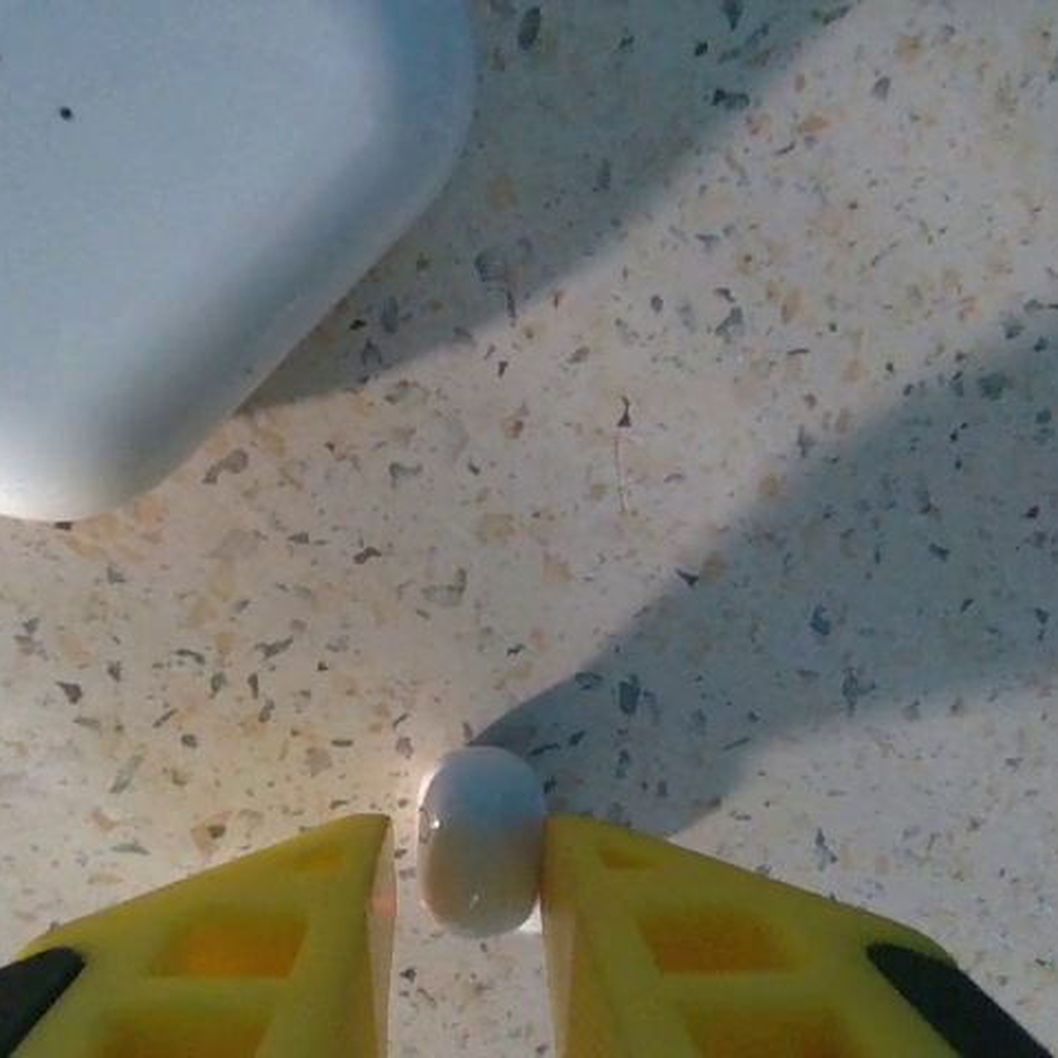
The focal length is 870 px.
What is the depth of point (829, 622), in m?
0.109
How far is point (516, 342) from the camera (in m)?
0.091
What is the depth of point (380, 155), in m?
0.065
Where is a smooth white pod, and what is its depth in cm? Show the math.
Location: (479, 799)
Edges: (477, 936), (484, 748)
Apparent size = √((484 − 477)² + (936 − 748)²) = 188 px
Real size ≈ 2.1 cm
Depth = focal length × real size / apparent size = 870 × 2.1 / 188 = 9.7 cm
